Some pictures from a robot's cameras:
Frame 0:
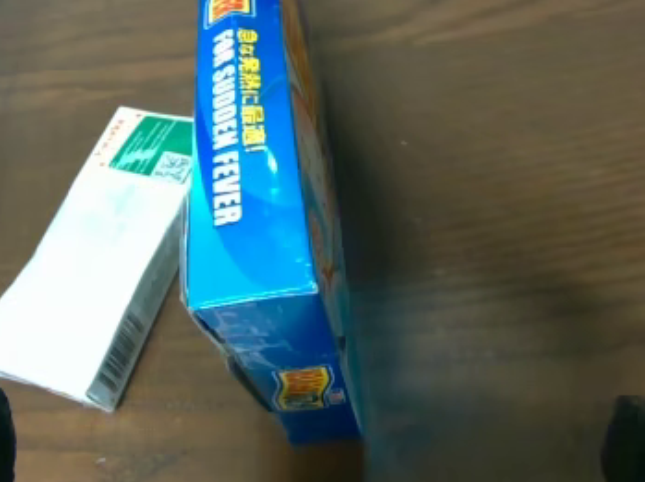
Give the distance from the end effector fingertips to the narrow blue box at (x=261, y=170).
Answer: 0.059 metres
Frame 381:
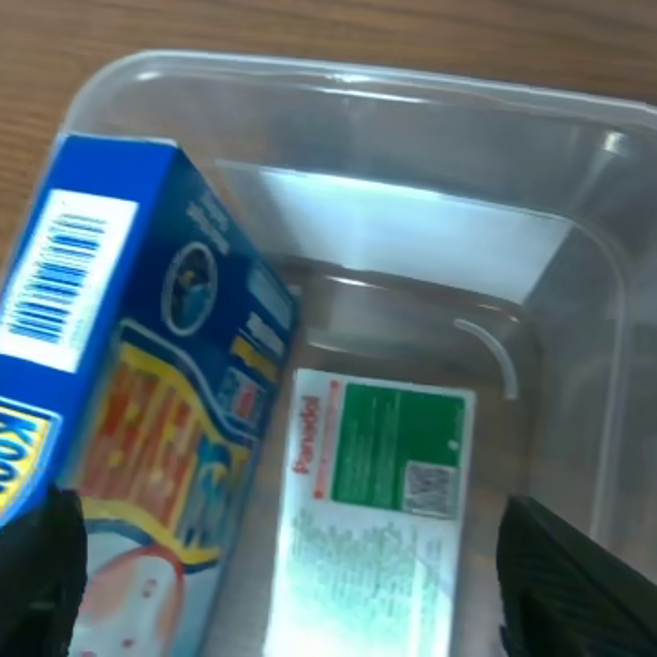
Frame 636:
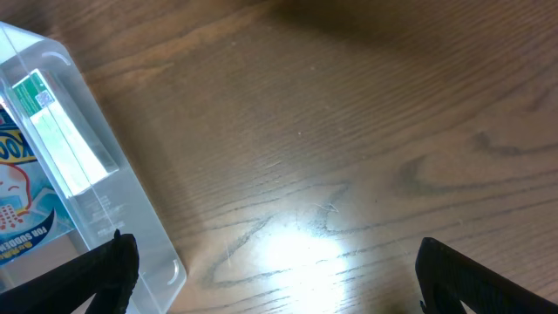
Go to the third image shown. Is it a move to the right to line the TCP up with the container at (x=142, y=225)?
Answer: no
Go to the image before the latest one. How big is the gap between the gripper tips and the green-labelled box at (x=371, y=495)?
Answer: 0.073 metres
